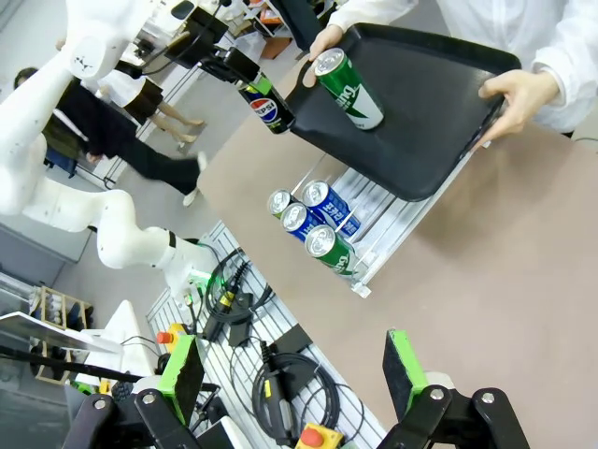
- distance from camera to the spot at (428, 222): 57.4 centimetres
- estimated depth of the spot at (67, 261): 423.5 centimetres
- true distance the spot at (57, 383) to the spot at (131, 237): 250.9 centimetres
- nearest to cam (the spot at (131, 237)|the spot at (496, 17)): the spot at (496, 17)
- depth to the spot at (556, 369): 35.8 centimetres
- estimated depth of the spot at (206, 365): 92.2 centimetres
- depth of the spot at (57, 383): 219.5 centimetres
